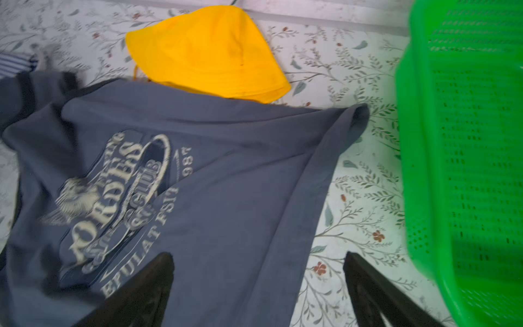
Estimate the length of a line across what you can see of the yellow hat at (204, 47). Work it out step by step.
Real size ≈ 29.2 cm
Opposite edges: (125, 36), (274, 58)
Apparent size = √((274 − 125)² + (58 − 36)²) = 151 px
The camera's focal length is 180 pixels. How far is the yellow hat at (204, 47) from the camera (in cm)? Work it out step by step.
Depth = focal length × real size / apparent size = 180 × 29.2 / 151 = 34.8 cm
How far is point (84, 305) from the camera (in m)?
0.262
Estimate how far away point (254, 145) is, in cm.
29.8
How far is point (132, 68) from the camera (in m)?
0.359
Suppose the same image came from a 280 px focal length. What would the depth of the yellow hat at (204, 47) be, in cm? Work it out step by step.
Depth = focal length × real size / apparent size = 280 × 29.2 / 151 = 54.1 cm
